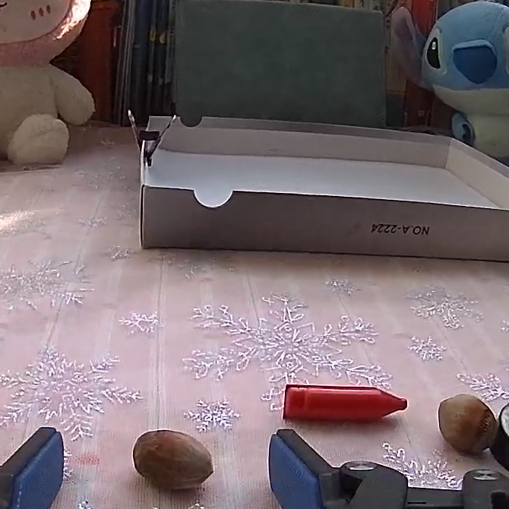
Operator: Measured from the camera's view, what's the offset of the nut at (171, 459) from the open grey box at (356, 235) in left/right, up/down and forward/back? Give it in cm.
Robot: left by 10.4, then down by 8.3, then back by 14.6
Operator: I'm curious, is the nut wider than 5.8 cm? (Y/N)
Robot: N
